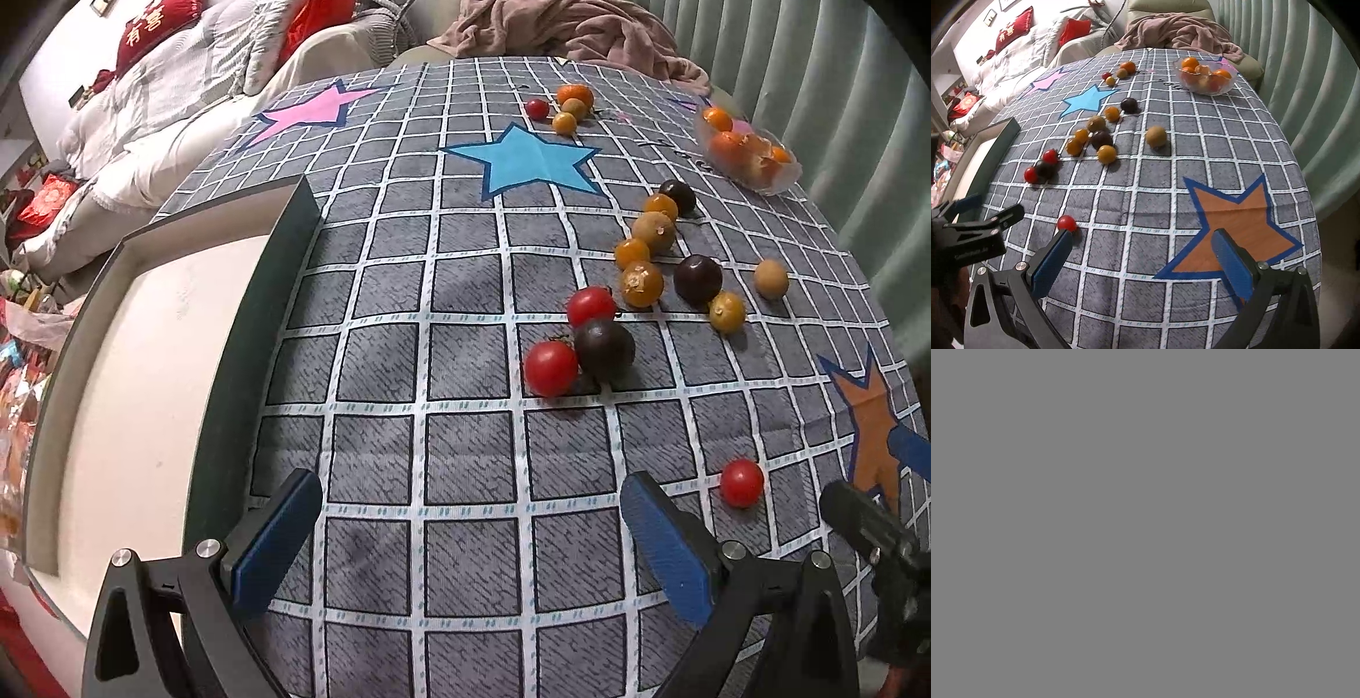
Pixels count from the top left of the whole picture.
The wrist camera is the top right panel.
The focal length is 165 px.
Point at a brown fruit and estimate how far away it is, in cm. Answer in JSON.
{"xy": [1156, 136], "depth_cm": 18.0}
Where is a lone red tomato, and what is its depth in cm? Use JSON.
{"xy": [1066, 223], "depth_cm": 14.0}
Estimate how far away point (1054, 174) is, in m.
0.190
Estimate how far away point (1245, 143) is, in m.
0.188
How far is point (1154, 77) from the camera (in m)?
0.309
